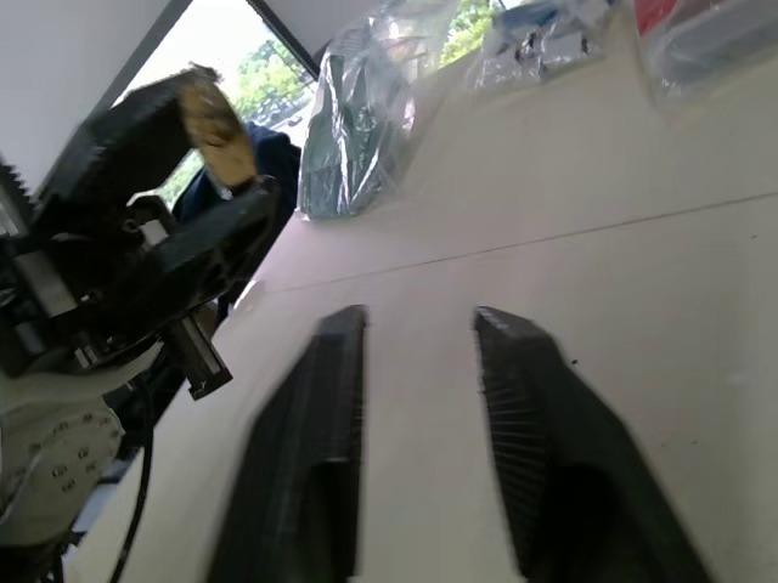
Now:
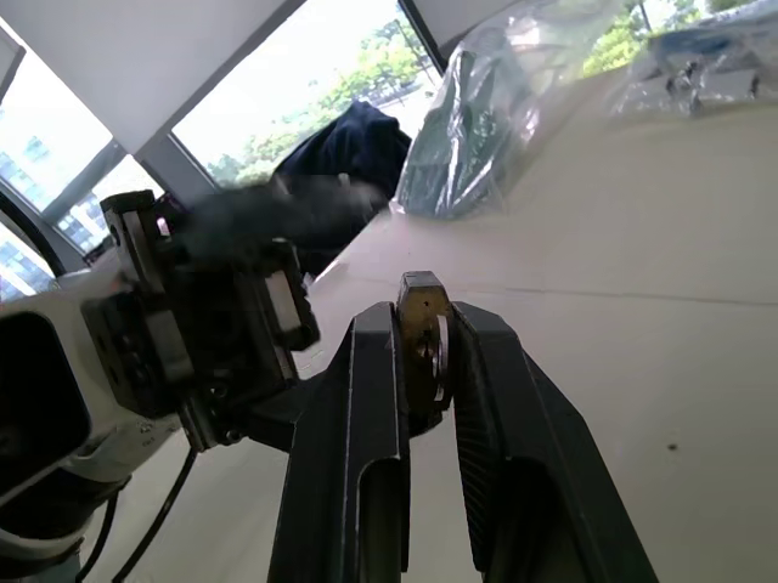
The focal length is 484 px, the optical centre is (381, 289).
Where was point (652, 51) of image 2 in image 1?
[496, 29]
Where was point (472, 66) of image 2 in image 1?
[342, 68]
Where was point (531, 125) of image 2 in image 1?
[409, 114]
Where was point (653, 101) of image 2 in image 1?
[507, 72]
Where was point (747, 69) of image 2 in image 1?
[575, 32]
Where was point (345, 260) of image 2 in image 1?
[261, 278]
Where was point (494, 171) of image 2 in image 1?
[382, 162]
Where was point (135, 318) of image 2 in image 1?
moved
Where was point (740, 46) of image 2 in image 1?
[566, 14]
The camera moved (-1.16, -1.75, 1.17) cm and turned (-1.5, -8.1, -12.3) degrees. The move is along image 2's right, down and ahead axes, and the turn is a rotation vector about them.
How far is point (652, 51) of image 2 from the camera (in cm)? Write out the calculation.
Same point in image 1: (496, 29)
Lens distortion: small
Corrected for the turn = (496, 29) rotated by (1.5, 8.1, 12.3) degrees = (632, 38)
Parallax in x = 632 − 652 = -20 px
Pixels from centre = 632 − 381 = 251 px
Depth = (focal length × move right − pixels from centre × move ahead) / parallax = (484 × (-1.16) − 251 × 1.17) / (-20) = (-561.44 − 293.67) / (-20) = -855.11 / (-20) = 42.8 cm
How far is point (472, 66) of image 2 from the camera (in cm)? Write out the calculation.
Same point in image 1: (342, 68)
Lens distortion: small
Corrected for the turn = (342, 68) rotated by (1.5, 8.1, 12.3) degrees = (460, 55)
Parallax in x = 460 − 472 = -12 px
Pixels from centre = 460 − 381 = 79 px
Depth = (focal length × move right − pixels from centre × move ahead) / parallax = (484 × (-1.16) − 79 × 1.17) / (-12) = (-561.44 − 92.43) / (-12) = -653.87 / (-12) = 54.5 cm
